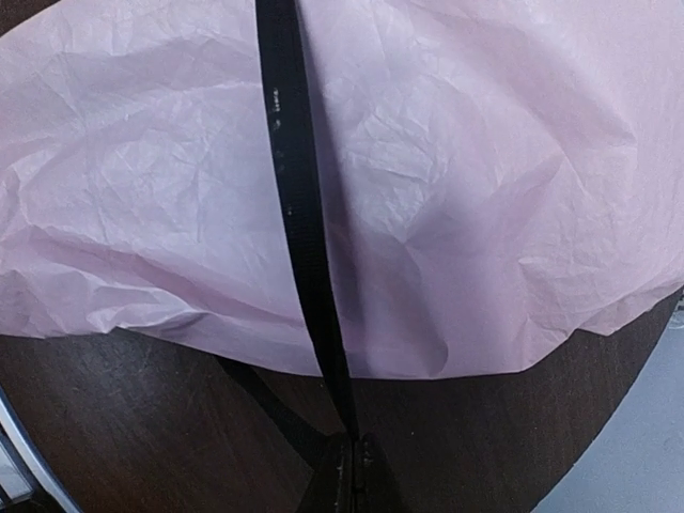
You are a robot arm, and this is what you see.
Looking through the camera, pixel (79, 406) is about 0.132 metres away.
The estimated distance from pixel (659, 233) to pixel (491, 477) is 0.209 metres.
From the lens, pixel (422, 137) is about 0.096 metres away.
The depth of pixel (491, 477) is 0.221 metres.
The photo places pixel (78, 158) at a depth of 0.096 metres.
